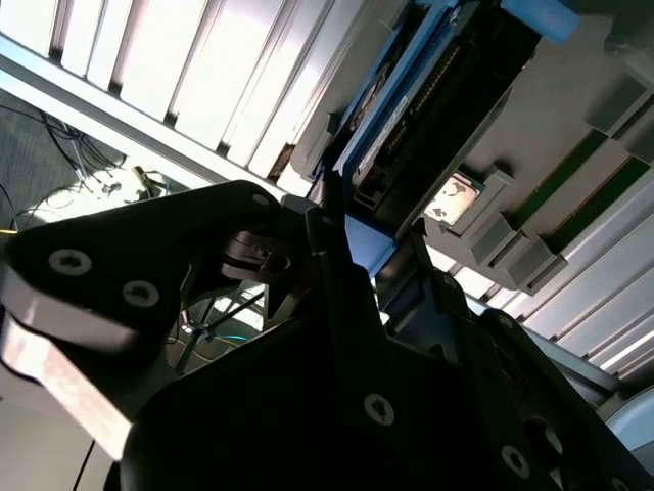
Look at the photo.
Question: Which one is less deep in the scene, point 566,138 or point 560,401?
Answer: Point 560,401.

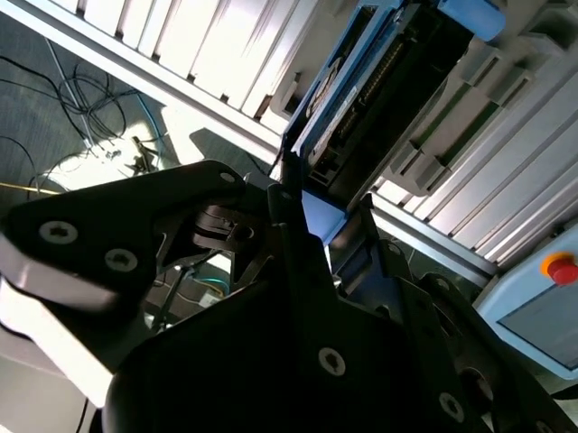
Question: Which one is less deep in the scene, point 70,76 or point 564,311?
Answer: Point 564,311.

